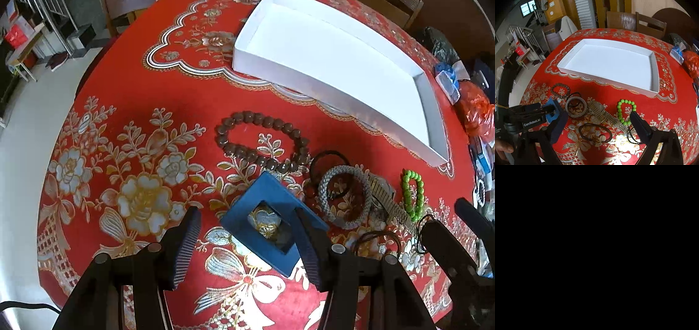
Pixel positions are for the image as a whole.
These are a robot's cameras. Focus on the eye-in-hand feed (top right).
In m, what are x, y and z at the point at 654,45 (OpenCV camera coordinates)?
(0.334, -0.264, 0.320)

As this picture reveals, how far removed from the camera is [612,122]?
17.4cm

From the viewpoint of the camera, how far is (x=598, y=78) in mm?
213

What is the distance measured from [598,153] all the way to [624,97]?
0.16m

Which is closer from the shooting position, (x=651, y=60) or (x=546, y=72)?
(x=651, y=60)

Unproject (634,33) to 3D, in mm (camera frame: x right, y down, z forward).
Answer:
(261, -404, 404)

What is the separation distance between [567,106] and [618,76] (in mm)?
169

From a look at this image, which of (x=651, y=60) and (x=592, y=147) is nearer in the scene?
(x=592, y=147)

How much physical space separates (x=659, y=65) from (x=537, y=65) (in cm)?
249.7

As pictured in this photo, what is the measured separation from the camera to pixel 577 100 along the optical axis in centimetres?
21.2

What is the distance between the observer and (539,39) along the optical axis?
1.36 metres

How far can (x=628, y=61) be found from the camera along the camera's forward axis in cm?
26.1

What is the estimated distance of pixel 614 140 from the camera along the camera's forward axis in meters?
0.15

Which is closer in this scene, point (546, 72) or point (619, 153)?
point (619, 153)

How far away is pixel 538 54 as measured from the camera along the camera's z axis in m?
1.57

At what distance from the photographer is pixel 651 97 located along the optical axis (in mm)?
189

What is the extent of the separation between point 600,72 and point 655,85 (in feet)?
0.59
